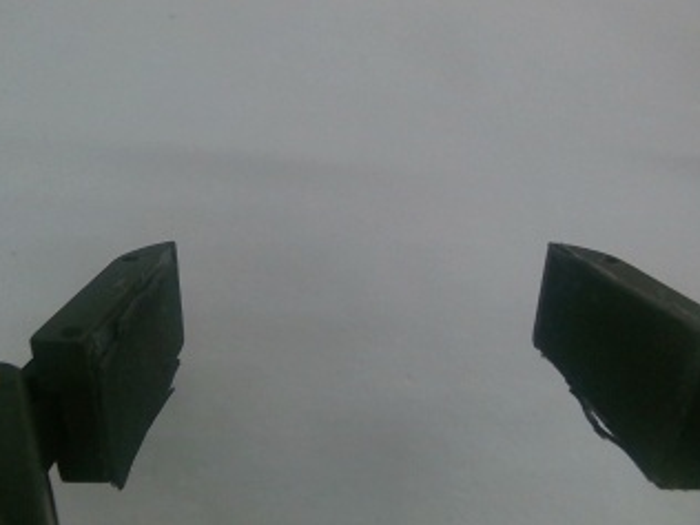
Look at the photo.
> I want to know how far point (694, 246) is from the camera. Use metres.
0.198m
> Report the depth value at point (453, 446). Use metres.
0.132m
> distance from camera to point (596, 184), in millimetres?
203mm
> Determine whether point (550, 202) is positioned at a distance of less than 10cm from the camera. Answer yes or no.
no
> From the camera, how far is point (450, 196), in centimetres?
17.9cm
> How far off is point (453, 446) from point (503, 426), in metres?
0.017m
